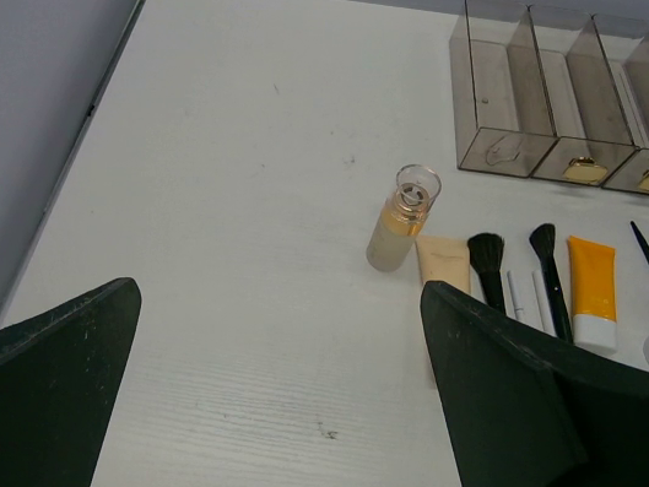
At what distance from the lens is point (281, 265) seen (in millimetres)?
445

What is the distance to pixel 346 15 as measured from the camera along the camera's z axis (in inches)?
25.08

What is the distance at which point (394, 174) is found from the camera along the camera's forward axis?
0.511 metres

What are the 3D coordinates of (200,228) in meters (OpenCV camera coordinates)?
(-0.119, -0.014, 0.455)

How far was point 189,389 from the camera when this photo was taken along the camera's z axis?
1.255 feet

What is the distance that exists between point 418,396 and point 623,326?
208 mm

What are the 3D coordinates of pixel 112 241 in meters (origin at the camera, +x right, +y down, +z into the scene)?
(-0.199, -0.002, 0.439)

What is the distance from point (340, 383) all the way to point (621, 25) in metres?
0.639

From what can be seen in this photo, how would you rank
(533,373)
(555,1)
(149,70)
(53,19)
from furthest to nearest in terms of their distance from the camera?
(555,1)
(149,70)
(53,19)
(533,373)

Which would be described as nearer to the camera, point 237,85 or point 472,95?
point 472,95

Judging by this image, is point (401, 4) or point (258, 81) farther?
point (401, 4)

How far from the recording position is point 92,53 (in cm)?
55.2

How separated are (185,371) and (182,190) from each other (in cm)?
18.2

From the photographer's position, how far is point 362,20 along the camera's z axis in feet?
2.080

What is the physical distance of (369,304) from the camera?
17.13 inches

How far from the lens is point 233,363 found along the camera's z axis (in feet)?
1.300

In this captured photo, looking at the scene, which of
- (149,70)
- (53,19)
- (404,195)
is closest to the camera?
(404,195)

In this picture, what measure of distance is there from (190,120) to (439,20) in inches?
14.58

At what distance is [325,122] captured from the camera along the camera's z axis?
1.763ft

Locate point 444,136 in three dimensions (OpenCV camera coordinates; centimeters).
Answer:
(13.5, -12.0, 54.5)

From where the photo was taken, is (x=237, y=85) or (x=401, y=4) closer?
(x=237, y=85)

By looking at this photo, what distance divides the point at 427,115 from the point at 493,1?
0.582ft

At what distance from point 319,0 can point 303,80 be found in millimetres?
160
